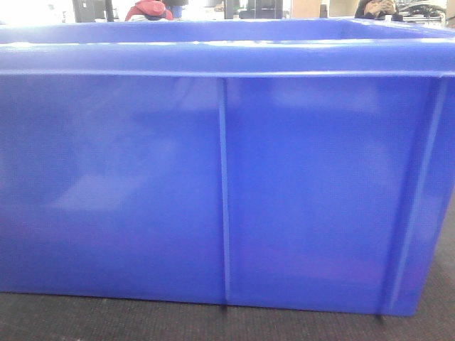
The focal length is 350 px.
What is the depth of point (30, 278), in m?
0.246
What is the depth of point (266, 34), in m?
0.470
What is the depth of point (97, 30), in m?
0.490
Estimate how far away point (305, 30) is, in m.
0.464
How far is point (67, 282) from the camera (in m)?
0.243
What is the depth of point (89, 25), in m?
0.489
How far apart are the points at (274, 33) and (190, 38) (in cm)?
11.6
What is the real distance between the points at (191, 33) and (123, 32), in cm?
9.7
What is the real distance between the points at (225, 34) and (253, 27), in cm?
3.8
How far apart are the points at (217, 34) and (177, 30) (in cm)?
5.5
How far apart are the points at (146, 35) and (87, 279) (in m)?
0.361
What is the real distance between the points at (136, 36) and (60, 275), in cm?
35.8
